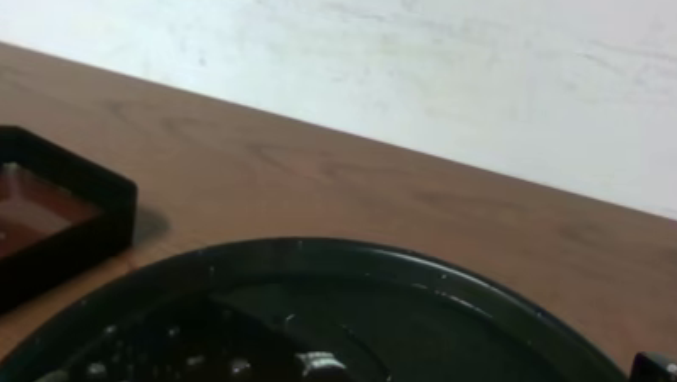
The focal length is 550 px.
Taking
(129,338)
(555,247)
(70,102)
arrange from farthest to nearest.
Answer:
1. (70,102)
2. (555,247)
3. (129,338)

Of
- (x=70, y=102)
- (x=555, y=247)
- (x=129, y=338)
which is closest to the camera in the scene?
(x=129, y=338)

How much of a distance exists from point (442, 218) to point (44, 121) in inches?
17.20

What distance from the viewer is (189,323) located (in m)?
0.34

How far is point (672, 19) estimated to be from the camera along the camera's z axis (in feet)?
1.64

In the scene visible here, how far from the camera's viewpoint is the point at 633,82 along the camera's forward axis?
530mm

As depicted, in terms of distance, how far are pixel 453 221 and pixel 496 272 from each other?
0.256 ft

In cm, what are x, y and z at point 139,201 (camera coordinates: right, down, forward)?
(-17.2, 0.9, 47.7)

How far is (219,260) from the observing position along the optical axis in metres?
0.39

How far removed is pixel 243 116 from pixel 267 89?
0.04 meters

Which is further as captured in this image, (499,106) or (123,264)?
(499,106)

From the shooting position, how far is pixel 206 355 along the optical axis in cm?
32.4

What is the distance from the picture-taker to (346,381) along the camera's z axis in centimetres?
31.9

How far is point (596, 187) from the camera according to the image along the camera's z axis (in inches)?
22.92

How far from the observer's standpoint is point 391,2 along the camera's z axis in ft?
1.92

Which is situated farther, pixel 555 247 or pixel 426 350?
pixel 555 247

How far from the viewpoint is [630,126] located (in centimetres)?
54.7

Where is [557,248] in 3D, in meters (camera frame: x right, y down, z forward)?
(0.195, 0.052, 0.490)

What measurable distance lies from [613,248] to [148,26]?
1.975 ft

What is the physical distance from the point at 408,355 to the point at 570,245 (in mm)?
234

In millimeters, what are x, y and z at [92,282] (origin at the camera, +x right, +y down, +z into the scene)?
(-170, 64, 377)

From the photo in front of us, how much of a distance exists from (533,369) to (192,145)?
0.41 meters
